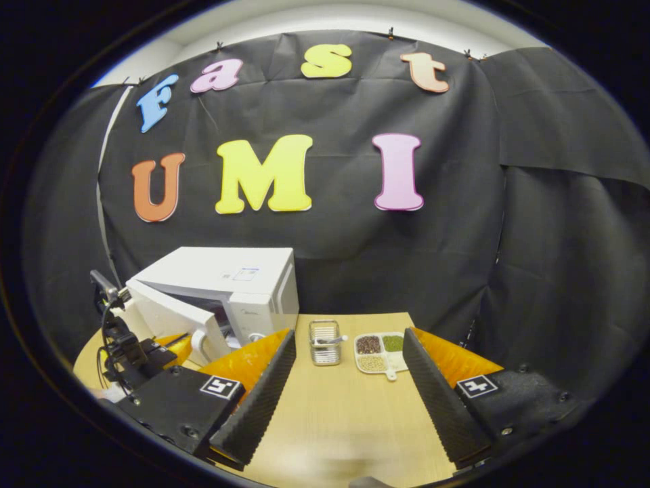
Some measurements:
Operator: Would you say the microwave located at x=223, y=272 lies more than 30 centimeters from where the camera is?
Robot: Yes
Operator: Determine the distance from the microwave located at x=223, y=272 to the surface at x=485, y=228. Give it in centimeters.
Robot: 90.6
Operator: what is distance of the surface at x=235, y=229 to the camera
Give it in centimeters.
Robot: 73.9
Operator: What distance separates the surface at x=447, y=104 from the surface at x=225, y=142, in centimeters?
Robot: 84.7
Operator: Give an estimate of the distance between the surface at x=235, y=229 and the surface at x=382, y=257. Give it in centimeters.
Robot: 54.1
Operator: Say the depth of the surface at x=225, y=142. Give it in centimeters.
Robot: 65.1
